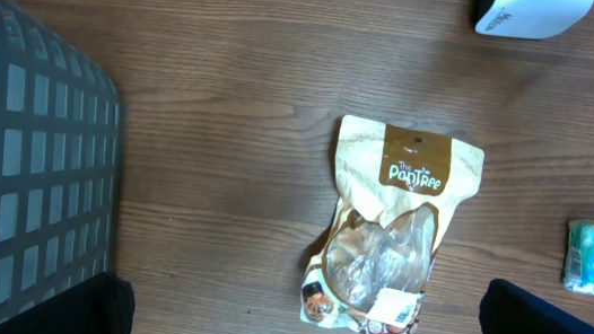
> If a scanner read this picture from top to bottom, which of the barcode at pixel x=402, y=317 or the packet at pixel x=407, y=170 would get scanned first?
the packet
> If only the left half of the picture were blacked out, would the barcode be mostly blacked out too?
no
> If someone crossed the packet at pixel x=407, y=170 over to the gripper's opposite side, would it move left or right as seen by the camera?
left
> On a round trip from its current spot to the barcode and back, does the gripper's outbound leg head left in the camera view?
no
